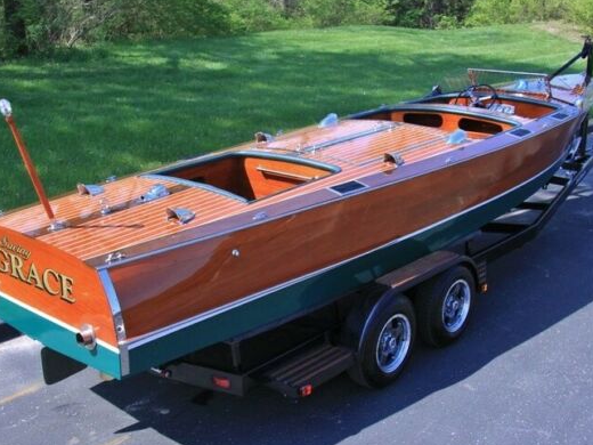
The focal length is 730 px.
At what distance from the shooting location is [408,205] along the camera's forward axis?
4639 millimetres

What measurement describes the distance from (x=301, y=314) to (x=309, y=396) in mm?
613

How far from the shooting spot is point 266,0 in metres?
33.0

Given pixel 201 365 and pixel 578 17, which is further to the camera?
pixel 578 17

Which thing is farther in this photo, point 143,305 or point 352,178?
point 352,178

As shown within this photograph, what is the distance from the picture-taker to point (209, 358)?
392 cm

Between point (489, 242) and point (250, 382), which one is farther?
point (489, 242)

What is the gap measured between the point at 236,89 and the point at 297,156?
797cm

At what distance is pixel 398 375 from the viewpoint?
14.9 feet

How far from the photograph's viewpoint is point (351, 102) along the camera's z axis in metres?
11.9

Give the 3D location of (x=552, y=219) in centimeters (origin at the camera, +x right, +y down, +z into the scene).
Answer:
(267, -3, 767)

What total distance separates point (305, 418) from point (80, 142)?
5.92m

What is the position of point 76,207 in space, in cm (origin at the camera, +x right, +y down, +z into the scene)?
(-130, -9, 432)

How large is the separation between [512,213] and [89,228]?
5.13 meters

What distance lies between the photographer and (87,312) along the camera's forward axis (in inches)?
133

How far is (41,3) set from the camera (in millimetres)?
15983

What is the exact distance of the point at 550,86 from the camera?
25.7 ft

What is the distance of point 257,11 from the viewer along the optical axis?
28.0 meters

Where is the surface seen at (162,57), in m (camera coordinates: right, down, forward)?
(-2.89, -3.55, 15.74)

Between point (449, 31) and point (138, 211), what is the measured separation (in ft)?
72.8

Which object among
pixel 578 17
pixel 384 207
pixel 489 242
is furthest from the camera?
pixel 578 17

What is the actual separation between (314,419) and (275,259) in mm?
1004

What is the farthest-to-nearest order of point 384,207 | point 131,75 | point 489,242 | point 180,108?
point 131,75
point 180,108
point 489,242
point 384,207
